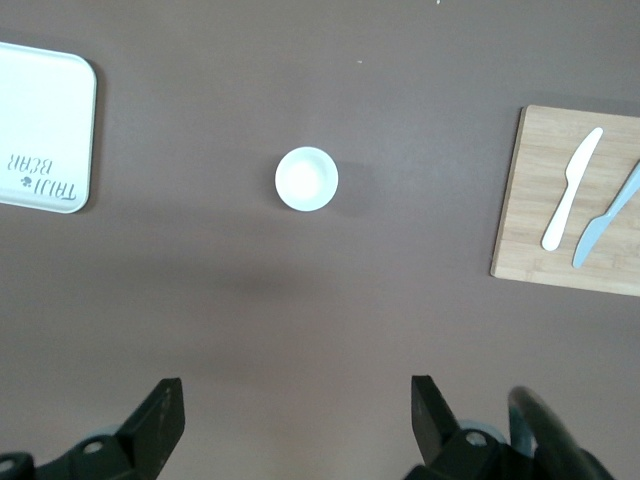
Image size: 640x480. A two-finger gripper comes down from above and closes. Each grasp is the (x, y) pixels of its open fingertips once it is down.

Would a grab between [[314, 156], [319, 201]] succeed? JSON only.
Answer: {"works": false, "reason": "too_narrow"}

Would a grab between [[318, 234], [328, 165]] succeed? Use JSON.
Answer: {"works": false, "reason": "finger_hits_object"}

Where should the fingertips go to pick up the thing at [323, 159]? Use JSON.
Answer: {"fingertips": [[304, 213], [314, 145]]}

